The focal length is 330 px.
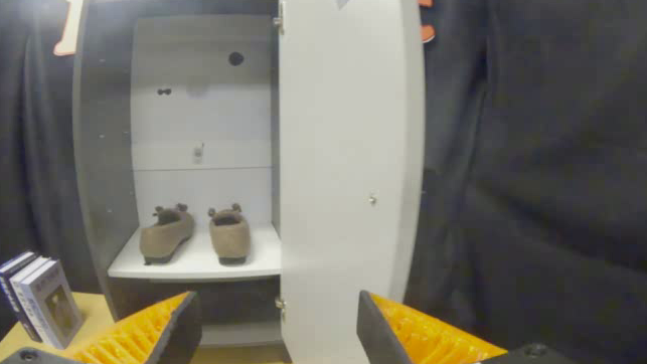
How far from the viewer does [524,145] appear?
0.846 meters

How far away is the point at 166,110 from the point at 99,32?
0.295 meters

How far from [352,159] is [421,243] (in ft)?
3.033

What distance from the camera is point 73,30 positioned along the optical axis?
70.2 cm

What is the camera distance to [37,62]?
684 millimetres

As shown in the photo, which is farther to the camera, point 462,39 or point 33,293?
point 462,39

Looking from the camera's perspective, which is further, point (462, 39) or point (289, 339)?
point (462, 39)

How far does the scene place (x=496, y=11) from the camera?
2.734 feet

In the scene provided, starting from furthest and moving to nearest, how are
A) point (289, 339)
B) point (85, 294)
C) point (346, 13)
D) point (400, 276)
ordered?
point (85, 294) → point (289, 339) → point (346, 13) → point (400, 276)

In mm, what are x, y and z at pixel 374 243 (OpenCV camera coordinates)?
(38, 51, 234)

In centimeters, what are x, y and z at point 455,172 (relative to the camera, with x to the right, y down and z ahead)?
(42.9, -3.2, 101.3)

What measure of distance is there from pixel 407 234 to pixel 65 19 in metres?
1.175

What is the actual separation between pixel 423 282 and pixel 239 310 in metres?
0.732

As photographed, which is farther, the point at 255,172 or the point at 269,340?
the point at 255,172

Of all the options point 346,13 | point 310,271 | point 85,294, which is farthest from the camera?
point 85,294

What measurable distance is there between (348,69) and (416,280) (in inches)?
42.29

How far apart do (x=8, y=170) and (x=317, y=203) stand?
3.342ft

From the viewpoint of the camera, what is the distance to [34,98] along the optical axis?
0.707 meters

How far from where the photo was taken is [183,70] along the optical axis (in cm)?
68.1

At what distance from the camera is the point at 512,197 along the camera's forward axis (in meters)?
0.897

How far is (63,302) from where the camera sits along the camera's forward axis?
573mm

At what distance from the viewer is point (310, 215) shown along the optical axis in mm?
387

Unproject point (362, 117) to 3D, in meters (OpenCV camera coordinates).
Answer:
(0.030, -0.056, 0.243)
